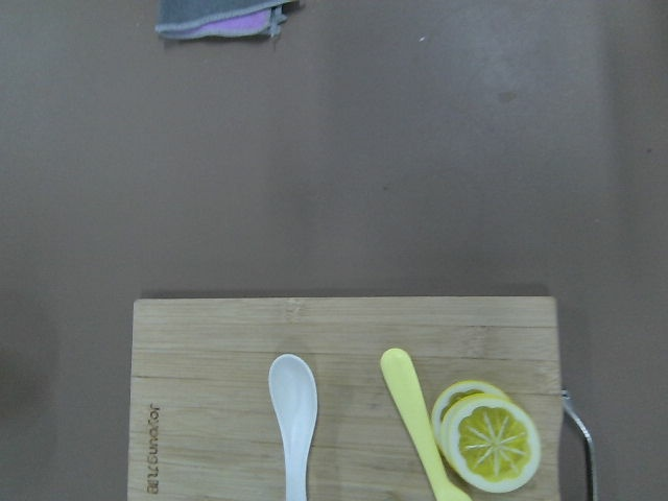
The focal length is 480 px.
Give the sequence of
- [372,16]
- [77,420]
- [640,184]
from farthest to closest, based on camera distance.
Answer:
[77,420] > [372,16] > [640,184]

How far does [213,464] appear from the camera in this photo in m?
0.377

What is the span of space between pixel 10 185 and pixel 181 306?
0.758 feet

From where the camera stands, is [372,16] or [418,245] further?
[372,16]

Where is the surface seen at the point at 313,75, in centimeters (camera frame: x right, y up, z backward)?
(-1.8, 14.5, -40.5)

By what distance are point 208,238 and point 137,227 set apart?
7.1 centimetres

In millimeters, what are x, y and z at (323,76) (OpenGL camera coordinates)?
(-10, 144, -402)

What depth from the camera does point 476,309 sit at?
0.338 metres

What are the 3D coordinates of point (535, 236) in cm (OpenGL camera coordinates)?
(14.5, 0.9, -34.8)

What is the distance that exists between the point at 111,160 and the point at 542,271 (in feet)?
1.251

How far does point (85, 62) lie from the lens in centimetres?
46.3

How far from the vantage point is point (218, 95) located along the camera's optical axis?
0.424 metres

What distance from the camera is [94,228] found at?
44.2cm

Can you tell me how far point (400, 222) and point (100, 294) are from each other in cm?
27.5

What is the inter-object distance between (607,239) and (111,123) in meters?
0.429

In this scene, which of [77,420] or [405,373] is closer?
[405,373]

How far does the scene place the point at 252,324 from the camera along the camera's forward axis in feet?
1.251

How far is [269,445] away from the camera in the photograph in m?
0.367

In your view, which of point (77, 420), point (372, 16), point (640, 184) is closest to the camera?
point (640, 184)

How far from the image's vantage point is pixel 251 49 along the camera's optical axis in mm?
422

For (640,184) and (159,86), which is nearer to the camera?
(640,184)

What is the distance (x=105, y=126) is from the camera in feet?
1.476

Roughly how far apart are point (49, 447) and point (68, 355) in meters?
0.083
